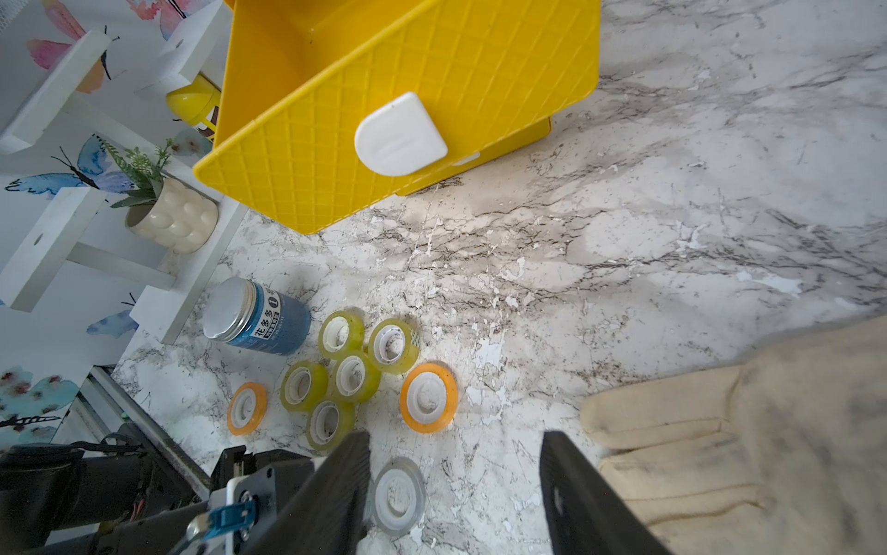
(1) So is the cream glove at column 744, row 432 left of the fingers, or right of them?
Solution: Going by the photo, right.
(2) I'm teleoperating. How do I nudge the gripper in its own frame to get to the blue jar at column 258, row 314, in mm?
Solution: Move the gripper 192mm left, 86mm down and 201mm forward.
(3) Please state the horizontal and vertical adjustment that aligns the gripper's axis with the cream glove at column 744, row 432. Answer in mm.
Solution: You'd move 176mm right and 72mm down.
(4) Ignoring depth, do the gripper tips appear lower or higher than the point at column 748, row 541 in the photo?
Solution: The gripper tips are higher in the photo.
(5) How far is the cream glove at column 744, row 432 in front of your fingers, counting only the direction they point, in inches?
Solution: 2.5in or so.
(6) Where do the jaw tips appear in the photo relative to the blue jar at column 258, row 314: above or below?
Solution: The jaw tips appear below the blue jar at column 258, row 314 in the photo.
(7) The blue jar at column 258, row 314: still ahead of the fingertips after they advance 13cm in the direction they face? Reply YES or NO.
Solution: YES
